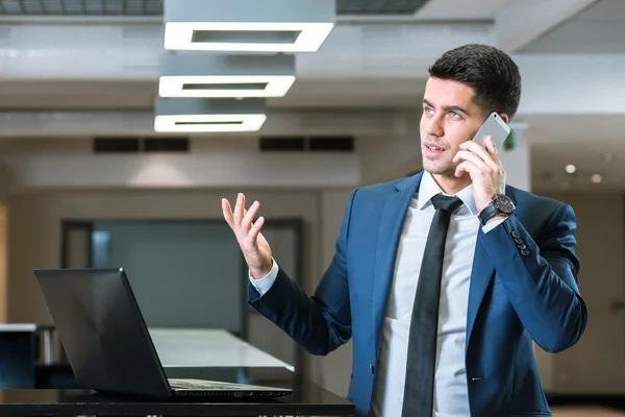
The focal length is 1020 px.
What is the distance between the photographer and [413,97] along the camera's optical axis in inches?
308

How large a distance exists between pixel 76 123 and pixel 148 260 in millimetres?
3971

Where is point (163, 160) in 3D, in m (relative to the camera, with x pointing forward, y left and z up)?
(12.23, 1.79, 0.58)

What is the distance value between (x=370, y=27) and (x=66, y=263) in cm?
741

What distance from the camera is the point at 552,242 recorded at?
6.71ft

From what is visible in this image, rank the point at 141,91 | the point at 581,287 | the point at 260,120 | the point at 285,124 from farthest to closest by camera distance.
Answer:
the point at 581,287 → the point at 285,124 → the point at 141,91 → the point at 260,120

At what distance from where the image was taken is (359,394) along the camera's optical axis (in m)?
2.01

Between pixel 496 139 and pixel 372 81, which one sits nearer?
pixel 496 139

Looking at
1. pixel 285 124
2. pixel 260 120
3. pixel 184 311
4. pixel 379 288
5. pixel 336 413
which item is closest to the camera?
pixel 336 413

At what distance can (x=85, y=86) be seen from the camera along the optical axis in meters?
7.27

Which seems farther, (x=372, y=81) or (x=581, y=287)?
(x=581, y=287)

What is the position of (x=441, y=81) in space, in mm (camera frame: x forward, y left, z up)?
(2059, -259, 255)

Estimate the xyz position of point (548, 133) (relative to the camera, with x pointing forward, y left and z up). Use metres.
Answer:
(8.42, -1.95, 0.61)

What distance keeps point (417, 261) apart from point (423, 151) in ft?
0.72

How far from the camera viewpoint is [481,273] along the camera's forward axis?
1.96m

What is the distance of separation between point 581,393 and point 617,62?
9762 millimetres

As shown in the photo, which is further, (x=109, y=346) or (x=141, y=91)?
(x=141, y=91)

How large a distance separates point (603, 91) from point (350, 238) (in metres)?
5.33

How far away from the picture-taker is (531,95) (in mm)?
7008

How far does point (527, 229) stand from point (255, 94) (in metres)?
3.46

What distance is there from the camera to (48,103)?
29.6ft

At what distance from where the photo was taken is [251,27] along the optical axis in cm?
390

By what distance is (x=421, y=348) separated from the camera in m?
1.93
